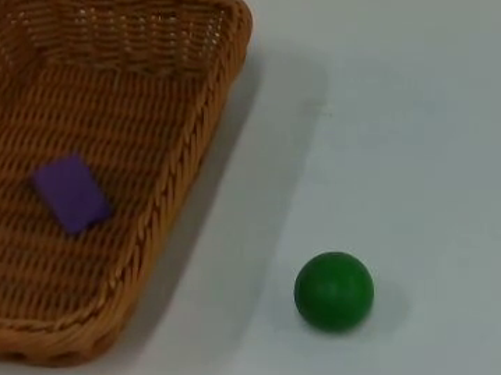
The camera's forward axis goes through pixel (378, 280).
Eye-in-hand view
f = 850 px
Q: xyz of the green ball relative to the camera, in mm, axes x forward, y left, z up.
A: [452, 23, -2]
